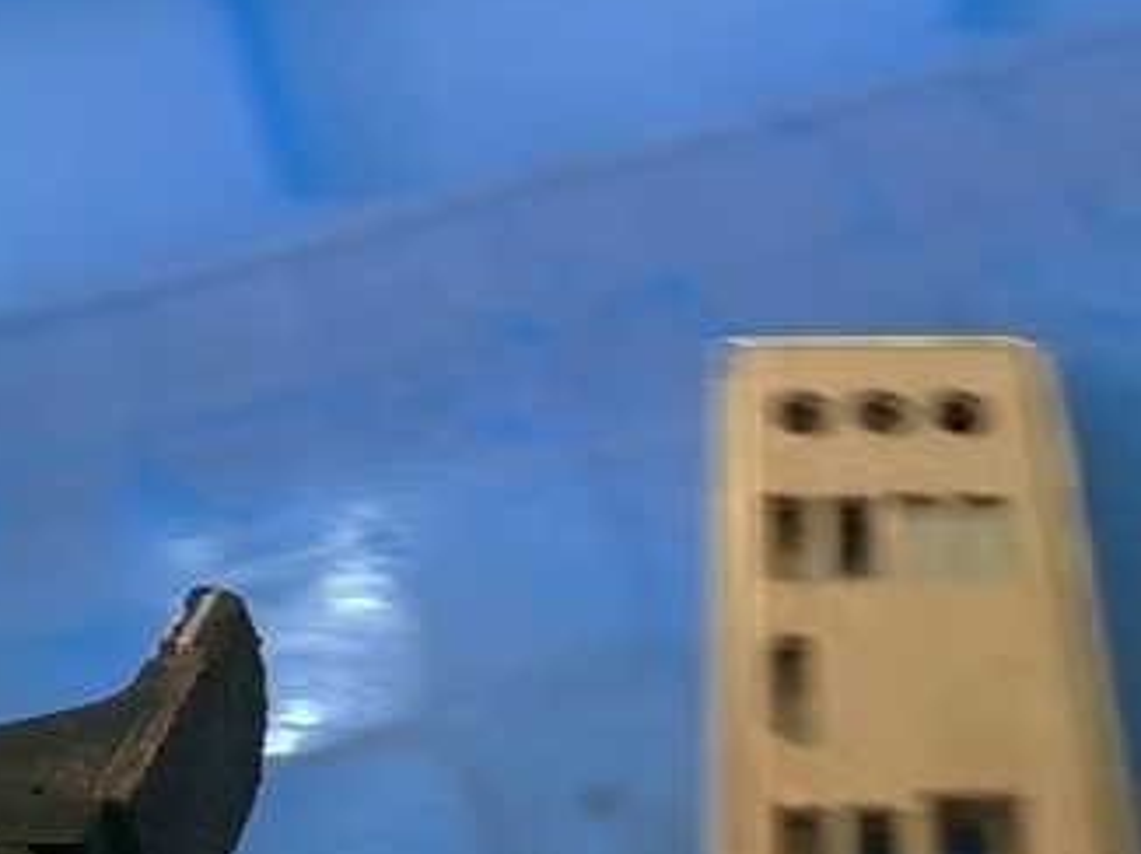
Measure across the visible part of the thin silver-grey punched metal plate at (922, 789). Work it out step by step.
Real span ~ 4.7 cm
Opposite edges: (704, 815), (1127, 800)
Span in the image = sqrt((1127 - 704)**2 + (815 - 800)**2) = 423 px
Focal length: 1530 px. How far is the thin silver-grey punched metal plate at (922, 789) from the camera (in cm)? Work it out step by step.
Distance = focal length * real span / span in the image = 1530 * 4.7 / 423 = 17.0 cm
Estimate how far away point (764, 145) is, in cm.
25.8
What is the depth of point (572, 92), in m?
0.25
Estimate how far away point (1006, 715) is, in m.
0.17
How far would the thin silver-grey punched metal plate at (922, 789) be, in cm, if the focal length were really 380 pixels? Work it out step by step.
Distance = focal length * real span / span in the image = 380 * 4.7 / 423 = 4.2 cm
